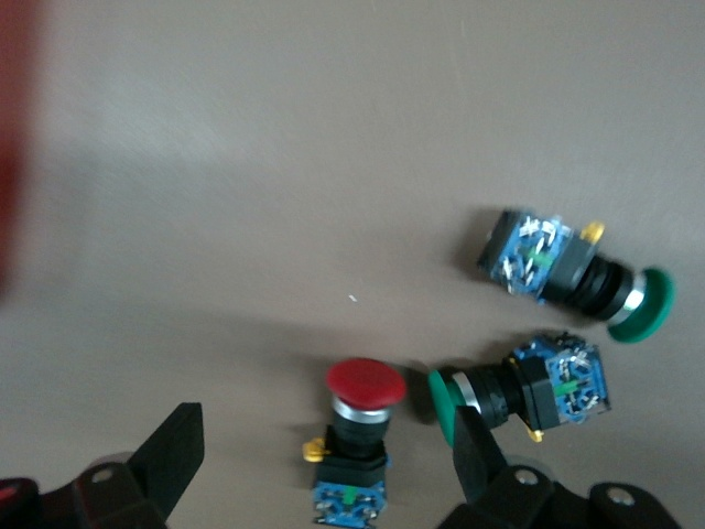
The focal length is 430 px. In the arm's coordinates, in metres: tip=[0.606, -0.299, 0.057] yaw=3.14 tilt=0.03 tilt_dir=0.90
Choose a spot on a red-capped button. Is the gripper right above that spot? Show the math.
Red-capped button: pixel (360, 386)
Where the gripper would land: (335, 393)
Gap right in the picture ≈ 0.012 m
Gap up in the picture ≈ 0.003 m
Picture right, in the arm's axes = (cos(yaw), sin(yaw)) = (cos(3.14), sin(3.14)) = (-1.000, 0.002)
Picture up, in the arm's axes = (-sin(yaw), cos(yaw)) = (-0.002, -1.000)
Move = gap right * picture right + gap up * picture up = 0.012 * (-1.000, 0.002) + 0.003 * (-0.002, -1.000) = (-0.012, -0.003) m
New position = tip + move = (0.606, -0.299) + (-0.012, -0.003) = (0.594, -0.302) m
Distance to move = sqrt((-0.012)^2 + (-0.003)^2) = 0.012 m
Lined up (within 0.02 m)? 0.012 < 0.02, so yes
